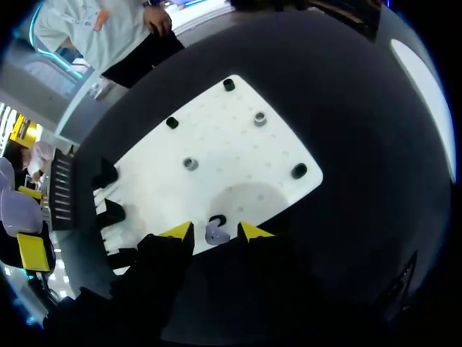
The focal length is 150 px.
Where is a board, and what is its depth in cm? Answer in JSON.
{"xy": [238, 144], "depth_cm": 14.0}
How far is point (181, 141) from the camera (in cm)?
16.2
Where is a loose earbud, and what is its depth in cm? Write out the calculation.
Location: (215, 233)
Endpoints: (205, 238), (223, 229)
Span in pixels = sqrt((223 - 205)^2 + (238 - 229)^2) = 20 px
Actual span: about 1.4 cm
Depth = focal length * actual span / span in pixels = 150 * 1.4 / 20 = 10.5 cm
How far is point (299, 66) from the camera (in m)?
0.15
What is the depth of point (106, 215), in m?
0.14
